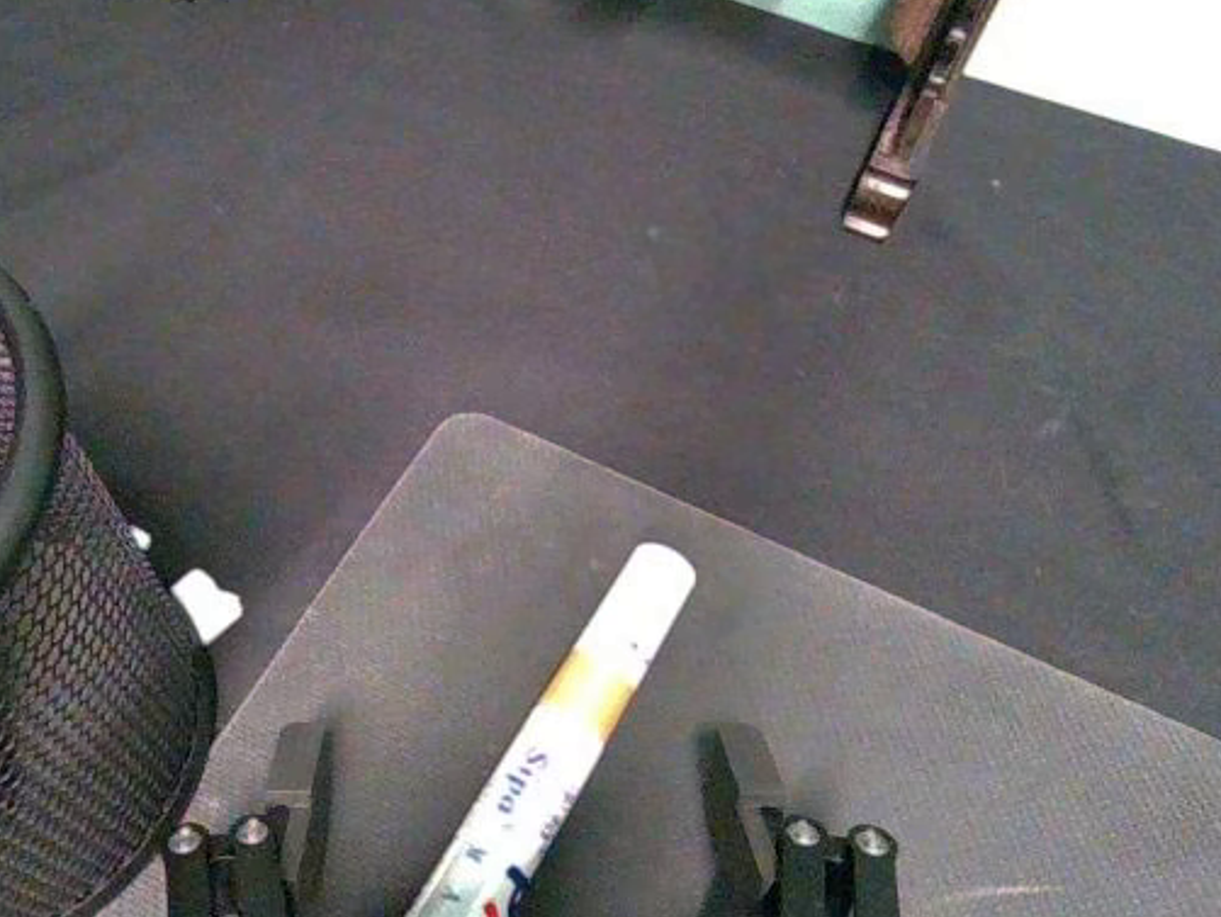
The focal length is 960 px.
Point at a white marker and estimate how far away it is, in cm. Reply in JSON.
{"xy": [477, 881], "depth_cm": 16.0}
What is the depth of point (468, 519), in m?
0.219
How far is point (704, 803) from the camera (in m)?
0.183
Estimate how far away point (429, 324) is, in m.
0.254
